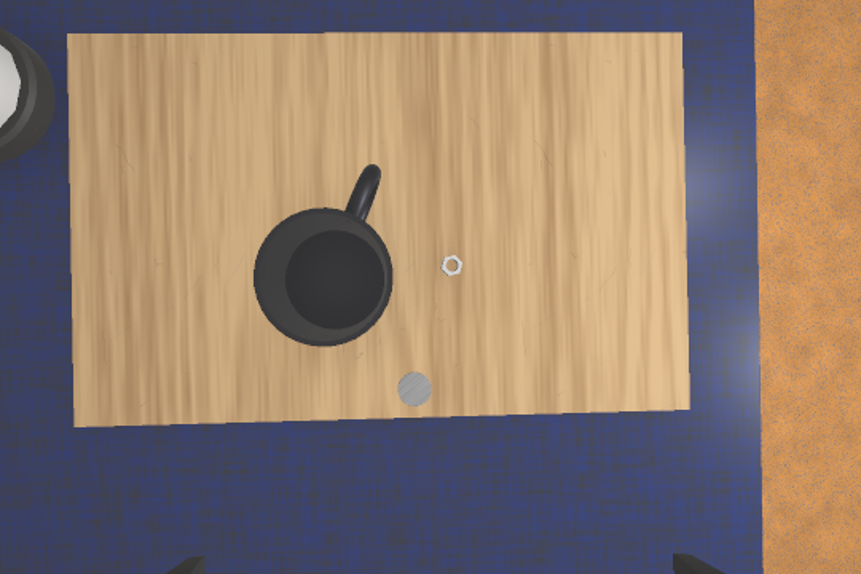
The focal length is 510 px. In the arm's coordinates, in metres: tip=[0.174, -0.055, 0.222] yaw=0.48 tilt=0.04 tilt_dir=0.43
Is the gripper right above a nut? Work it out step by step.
Nut: at (456, 270)
Going straight down, the gripper lands at: (394, 375)
Error right in the image ~ 0.044 m
Error up in the image ~ 0.073 m
Image right, in the arm's axes = (cos(yaw), sin(yaw)) = (cos(0.48), sin(0.48)) = (0.887, 0.462)
Image up, in the arm's axes = (-sin(yaw), cos(yaw)) = (-0.462, 0.887)
Move = error right * image right + error up * image up = 0.044 * (0.887, 0.462) + 0.073 * (-0.462, 0.887) = (0.005, 0.085) m
New position = tip + move = (0.174, -0.055) + (0.005, 0.085) = (0.179, 0.030) m
Distance to move = sqrt(0.005**2 + 0.085**2) = 0.085 m
Lined up (within 0.02 m)? 0.085 >= 0.02, so no
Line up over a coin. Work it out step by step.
Coin: at (415, 389)
Going straight down, the gripper lands at: (394, 375)
Error right in the image ~ 0.015 m
Error up in the image ~ -0.010 m
Image right, in the arm's axes = (cos(yaw), sin(yaw)) = (cos(0.48), sin(0.48)) = (0.887, 0.462)
Image up, in the arm's axes = (-sin(yaw), cos(yaw)) = (-0.462, 0.887)
Move = error right * image right + error up * image up = 0.015 * (0.887, 0.462) + (-0.010) * (-0.462, 0.887) = (0.018, -0.002) m
New position = tip + move = (0.174, -0.055) + (0.018, -0.002) = (0.192, -0.057) m
Distance to move = sqrt(0.018**2 + (-0.002)**2) = 0.018 m
Already lined up (within 0.02 m)? 0.018 < 0.02, so yes
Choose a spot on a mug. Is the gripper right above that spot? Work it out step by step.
Mug: at (326, 271)
Going straight down, the gripper lands at: (394, 375)
Error right in the image ~ -0.047 m
Error up in the image ~ 0.073 m
Image right, in the arm's axes = (cos(yaw), sin(yaw)) = (cos(0.48), sin(0.48)) = (0.887, 0.462)
Image up, in the arm's axes = (-sin(yaw), cos(yaw)) = (-0.462, 0.887)
Move = error right * image right + error up * image up = -0.047 * (0.887, 0.462) + 0.073 * (-0.462, 0.887) = (-0.075, 0.043) m
New position = tip + move = (0.174, -0.055) + (-0.075, 0.043) = (0.099, -0.012) m
Distance to move = sqrt((-0.075)**2 + 0.043**2) = 0.086 m
Lined up (within 0.02 m)? 0.086 >= 0.02, so no
